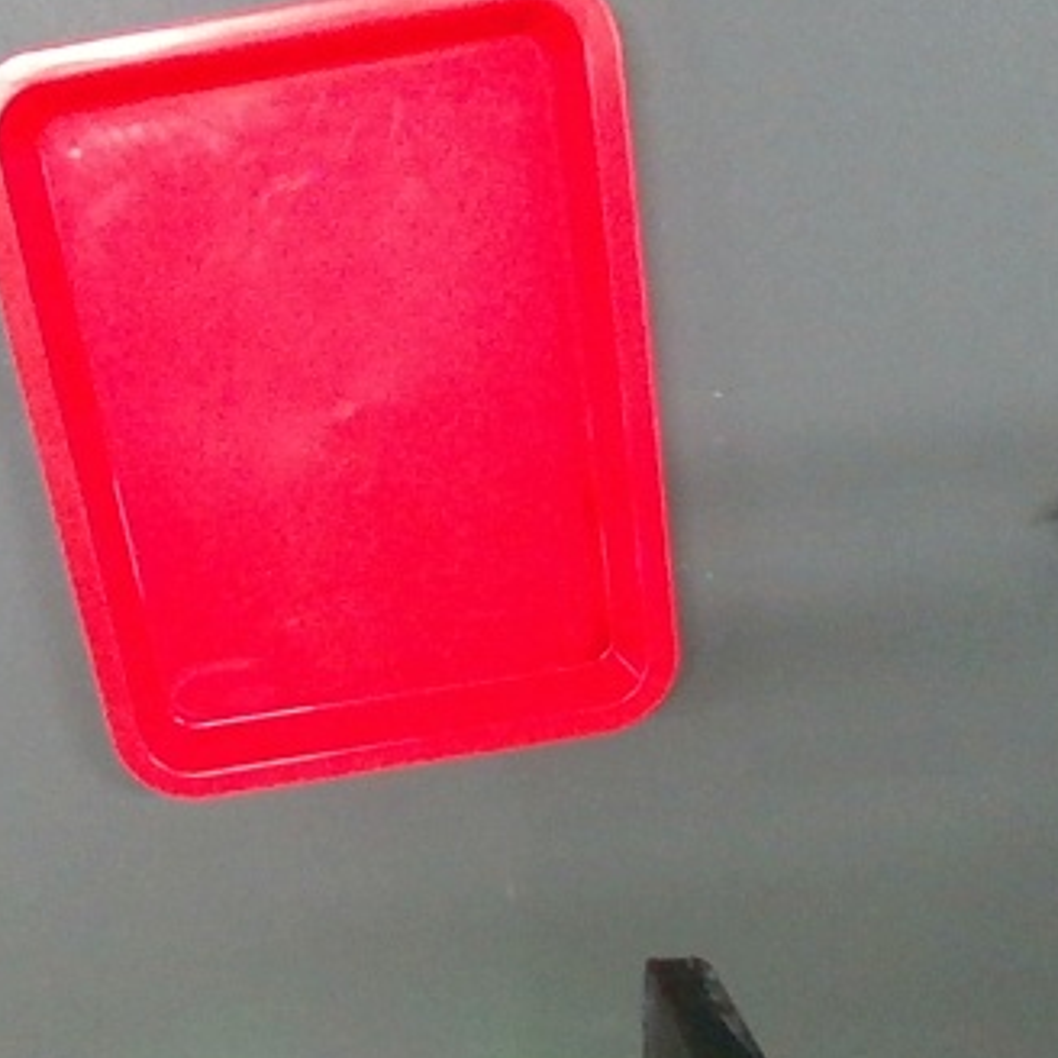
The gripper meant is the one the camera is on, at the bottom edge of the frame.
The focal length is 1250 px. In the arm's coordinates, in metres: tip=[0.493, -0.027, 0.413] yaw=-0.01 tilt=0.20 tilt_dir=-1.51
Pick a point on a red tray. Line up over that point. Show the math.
Red tray: pixel (320, 275)
Spot straight below the gripper: (323, 447)
Offset right in the image ≈ 0.000 m
Offset up in the image ≈ 0.076 m
Image right, in the arm's axes = (cos(yaw), sin(yaw)) = (cos(-0.01), sin(-0.01)) = (1.000, -0.010)
Image up, in the arm's axes = (-sin(yaw), cos(yaw)) = (0.010, 1.000)
Move = offset right * image right + offset up * image up = 0.000 * (1.000, -0.010) + 0.076 * (0.010, 1.000) = (0.001, 0.076) m
New position = tip + move = (0.493, -0.027) + (0.001, 0.076) = (0.494, 0.049) m
Distance to move = sqrt(0.001^2 + 0.076^2) = 0.076 m
Already lined up (within 0.02 m)? 0.076 >= 0.02, so no
